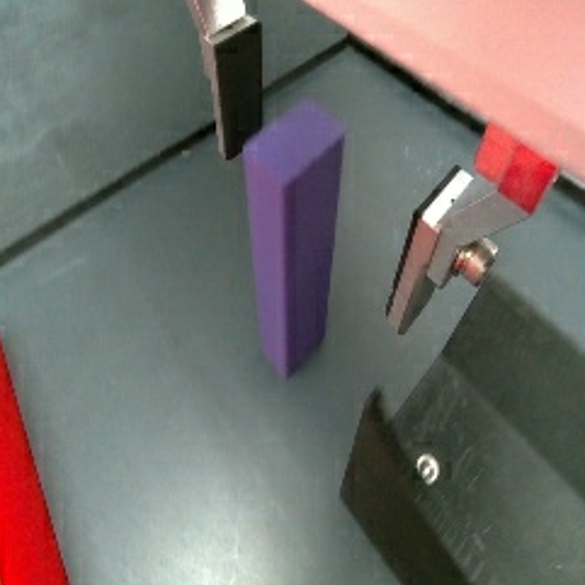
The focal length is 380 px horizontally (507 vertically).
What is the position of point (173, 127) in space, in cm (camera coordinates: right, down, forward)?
(-8.8, -9.1, 27.8)

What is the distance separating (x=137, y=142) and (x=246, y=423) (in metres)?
0.17

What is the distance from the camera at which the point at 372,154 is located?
0.28 metres

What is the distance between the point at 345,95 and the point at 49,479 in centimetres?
28.6

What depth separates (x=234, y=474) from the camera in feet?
0.58

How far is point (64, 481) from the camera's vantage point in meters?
0.18

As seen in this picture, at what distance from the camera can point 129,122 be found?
0.26m

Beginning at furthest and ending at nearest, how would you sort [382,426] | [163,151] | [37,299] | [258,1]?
1. [258,1]
2. [163,151]
3. [37,299]
4. [382,426]

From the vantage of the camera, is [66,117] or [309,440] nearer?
[309,440]

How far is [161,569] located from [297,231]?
0.12 metres

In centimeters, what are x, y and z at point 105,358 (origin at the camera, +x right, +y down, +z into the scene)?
(-10.2, 2.7, 20.5)

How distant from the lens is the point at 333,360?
8.09 inches

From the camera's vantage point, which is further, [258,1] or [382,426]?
[258,1]

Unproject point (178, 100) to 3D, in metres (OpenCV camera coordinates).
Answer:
(-0.084, -0.106, 0.278)

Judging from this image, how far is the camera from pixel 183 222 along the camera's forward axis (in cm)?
25.2

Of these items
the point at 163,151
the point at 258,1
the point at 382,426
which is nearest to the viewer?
the point at 382,426

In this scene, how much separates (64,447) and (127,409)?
0.03 m

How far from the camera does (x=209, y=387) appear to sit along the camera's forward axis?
0.649ft

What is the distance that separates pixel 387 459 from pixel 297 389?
8.4cm

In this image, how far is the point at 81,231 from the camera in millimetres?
247

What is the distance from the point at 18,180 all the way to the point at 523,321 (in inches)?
11.43

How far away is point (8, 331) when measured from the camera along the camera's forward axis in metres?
0.21

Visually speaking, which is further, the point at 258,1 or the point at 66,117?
the point at 258,1
